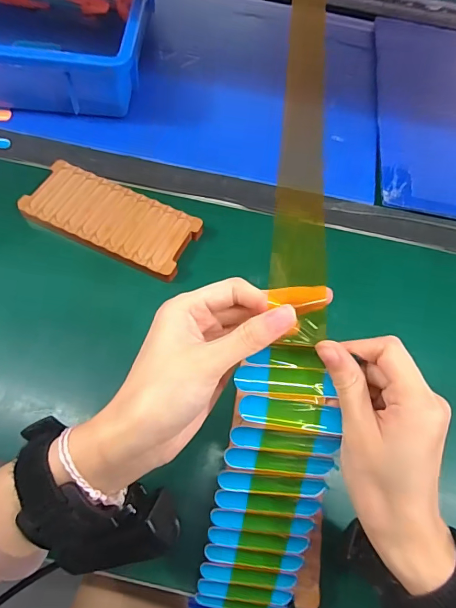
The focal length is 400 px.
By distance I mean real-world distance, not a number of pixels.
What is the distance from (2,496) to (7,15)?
65.1 cm

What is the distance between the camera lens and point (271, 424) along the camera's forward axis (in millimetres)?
213

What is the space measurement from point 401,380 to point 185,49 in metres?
0.555

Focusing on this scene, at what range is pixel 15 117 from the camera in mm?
479

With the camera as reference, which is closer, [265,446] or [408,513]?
[408,513]

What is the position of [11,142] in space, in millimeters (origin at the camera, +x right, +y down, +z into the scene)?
(-249, -186, 463)

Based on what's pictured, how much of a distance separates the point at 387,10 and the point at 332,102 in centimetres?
26.3

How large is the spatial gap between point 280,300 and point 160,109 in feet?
1.293

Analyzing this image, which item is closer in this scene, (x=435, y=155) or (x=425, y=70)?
(x=435, y=155)

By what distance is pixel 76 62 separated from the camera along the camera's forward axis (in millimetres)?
419

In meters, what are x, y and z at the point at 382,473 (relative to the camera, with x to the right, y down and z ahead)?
(0.074, 0.081, 0.191)

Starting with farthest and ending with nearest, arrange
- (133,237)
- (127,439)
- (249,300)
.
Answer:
(133,237), (249,300), (127,439)

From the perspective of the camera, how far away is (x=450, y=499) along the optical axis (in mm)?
328

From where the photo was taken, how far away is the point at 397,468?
0.189 meters

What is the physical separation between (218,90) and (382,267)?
318 mm

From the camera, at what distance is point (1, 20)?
563mm

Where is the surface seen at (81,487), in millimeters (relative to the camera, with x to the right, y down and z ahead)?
(-72, 91, 199)

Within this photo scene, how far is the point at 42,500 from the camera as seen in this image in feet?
0.646

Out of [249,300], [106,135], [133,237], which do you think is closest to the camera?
[249,300]

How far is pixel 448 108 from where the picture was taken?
55.4 centimetres

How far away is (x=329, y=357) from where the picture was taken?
20.7cm

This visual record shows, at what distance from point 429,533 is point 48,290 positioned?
0.360 meters

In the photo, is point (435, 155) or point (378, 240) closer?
point (378, 240)
